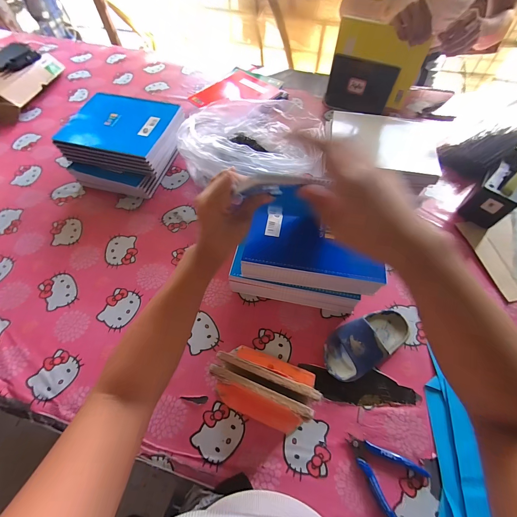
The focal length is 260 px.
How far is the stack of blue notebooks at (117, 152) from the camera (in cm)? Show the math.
Edges: (52, 136), (173, 160)
Actual size across the line of sight ≈ 32.3 cm
Size in the image = √((173 - 52)² + (160 - 136)²) = 123 px
Distance = focal length × actual size / size in the image = 260 × 32.3 / 123 = 68.3 cm
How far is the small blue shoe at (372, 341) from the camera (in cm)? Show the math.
Edges: (325, 366), (404, 317)
Actual size across the line of sight ≈ 16.8 cm
Size in the image = √((404 - 325)² + (366 - 317)²) = 93 px
Distance = focal length × actual size / size in the image = 260 × 16.8 / 93 = 47.0 cm
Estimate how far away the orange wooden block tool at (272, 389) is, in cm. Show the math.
Edges: (209, 367), (314, 412)
Actual size across the line of sight ≈ 18.0 cm
Size in the image = √((314 - 209)² + (412 - 367)²) = 114 px
Distance = focal length × actual size / size in the image = 260 × 18.0 / 114 = 41.1 cm
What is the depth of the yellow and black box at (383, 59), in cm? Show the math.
Edges: (386, 23), (367, 113)
Actual size across the line of sight ≈ 27.8 cm
Size in the image = √((386 - 367)² + (113 - 23)²) = 92 px
Distance = focal length × actual size / size in the image = 260 × 27.8 / 92 = 78.6 cm
